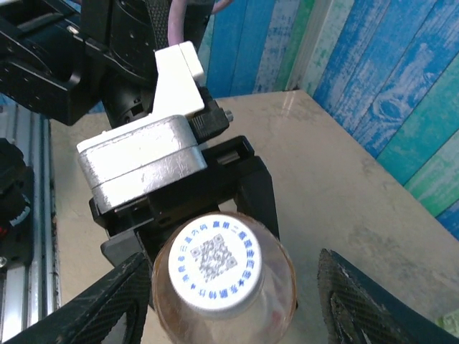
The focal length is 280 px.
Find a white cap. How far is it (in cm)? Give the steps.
Pixel: (216, 261)
Edges: (215, 214), (215, 316)
Span in the image = 316 - 214 = 102 px
Actual span ~ 3.0 cm
Distance from the camera = focal length * actual span / span in the image = 280 * 3.0 / 102 = 8.2 cm
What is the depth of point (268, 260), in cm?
12.5
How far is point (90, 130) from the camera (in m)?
0.621
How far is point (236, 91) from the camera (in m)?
0.873
